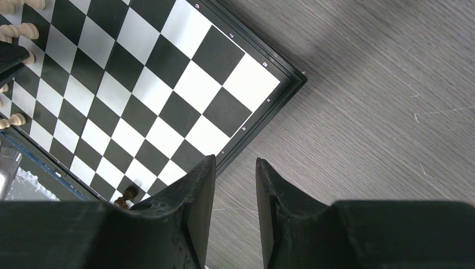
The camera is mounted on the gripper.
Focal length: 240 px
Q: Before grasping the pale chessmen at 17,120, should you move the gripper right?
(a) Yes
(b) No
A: (b)
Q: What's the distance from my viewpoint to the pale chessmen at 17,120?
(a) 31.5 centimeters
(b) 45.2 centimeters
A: (a)
